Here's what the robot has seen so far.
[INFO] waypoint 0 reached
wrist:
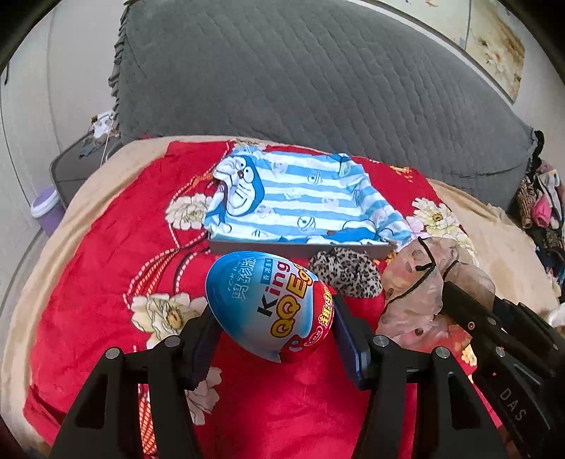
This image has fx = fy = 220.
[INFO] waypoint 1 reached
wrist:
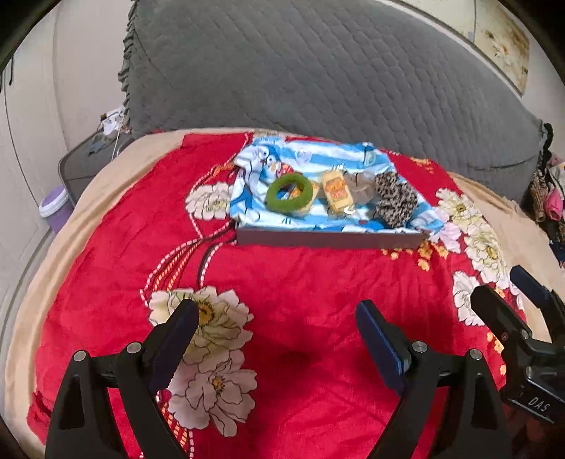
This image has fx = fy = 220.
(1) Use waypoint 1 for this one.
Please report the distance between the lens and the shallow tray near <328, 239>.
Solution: ~299 millimeters
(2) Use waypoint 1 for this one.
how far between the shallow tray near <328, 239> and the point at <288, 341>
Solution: ~150 millimeters
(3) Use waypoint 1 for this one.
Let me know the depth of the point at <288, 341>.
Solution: ~215 millimeters
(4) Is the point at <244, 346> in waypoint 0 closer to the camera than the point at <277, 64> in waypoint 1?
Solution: yes
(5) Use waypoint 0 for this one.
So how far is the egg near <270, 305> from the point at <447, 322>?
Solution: ~118 millimeters
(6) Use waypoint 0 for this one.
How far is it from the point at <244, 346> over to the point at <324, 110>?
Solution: ~700 millimeters
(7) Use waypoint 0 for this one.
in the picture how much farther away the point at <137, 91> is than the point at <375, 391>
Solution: ~436 millimeters
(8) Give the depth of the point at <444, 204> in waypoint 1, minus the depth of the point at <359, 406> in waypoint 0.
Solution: 215 millimeters
